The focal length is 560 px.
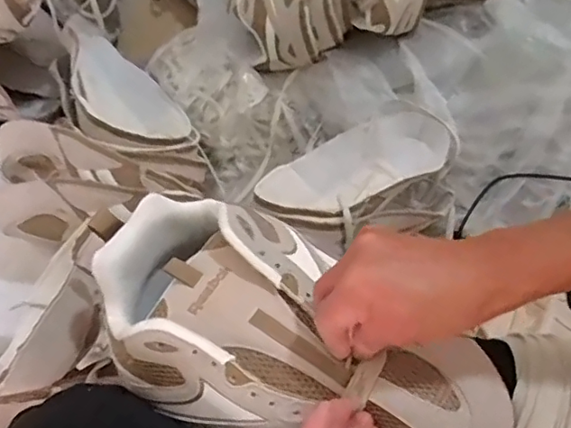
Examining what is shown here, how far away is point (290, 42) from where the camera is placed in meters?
0.76

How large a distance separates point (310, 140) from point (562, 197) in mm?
343

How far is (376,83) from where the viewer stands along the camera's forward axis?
30.85 inches

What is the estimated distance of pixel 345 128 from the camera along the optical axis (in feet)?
2.60

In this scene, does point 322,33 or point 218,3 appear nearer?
point 322,33

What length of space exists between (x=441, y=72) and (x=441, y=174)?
5.49 inches

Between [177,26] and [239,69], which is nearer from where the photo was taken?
[239,69]

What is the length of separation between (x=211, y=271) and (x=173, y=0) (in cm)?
74.8

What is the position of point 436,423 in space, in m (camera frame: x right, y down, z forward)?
(0.084, 0.118, 0.301)

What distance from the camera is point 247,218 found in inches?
14.16

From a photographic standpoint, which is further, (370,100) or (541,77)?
(370,100)

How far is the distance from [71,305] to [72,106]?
357mm

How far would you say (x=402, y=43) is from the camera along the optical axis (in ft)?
2.57

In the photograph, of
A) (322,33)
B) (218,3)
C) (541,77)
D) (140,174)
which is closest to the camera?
(140,174)

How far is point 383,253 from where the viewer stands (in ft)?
0.93

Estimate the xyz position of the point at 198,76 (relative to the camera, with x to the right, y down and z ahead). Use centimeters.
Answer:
(-12.2, -19.4, 80.7)

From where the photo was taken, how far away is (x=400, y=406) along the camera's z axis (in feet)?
1.00

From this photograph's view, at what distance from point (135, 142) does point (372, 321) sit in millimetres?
461

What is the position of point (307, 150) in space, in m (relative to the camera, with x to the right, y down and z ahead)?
(0.032, -0.091, 0.805)

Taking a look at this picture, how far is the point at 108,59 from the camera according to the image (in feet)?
2.70

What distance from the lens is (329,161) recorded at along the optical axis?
776 mm

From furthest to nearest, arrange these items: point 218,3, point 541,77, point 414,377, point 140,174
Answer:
1. point 218,3
2. point 541,77
3. point 140,174
4. point 414,377

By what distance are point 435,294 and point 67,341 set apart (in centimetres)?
25.8
